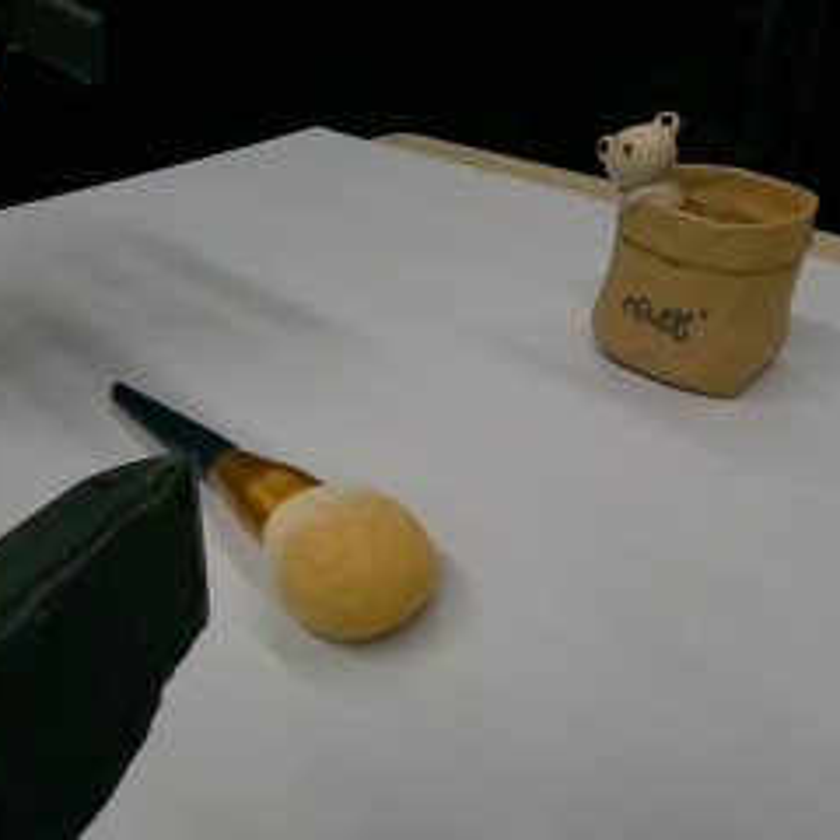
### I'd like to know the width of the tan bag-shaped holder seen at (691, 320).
7.3 centimetres

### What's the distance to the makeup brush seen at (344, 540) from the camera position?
21.1 centimetres

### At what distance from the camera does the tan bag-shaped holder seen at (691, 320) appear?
30.5 centimetres

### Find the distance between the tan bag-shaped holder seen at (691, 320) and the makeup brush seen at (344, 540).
16.9 centimetres

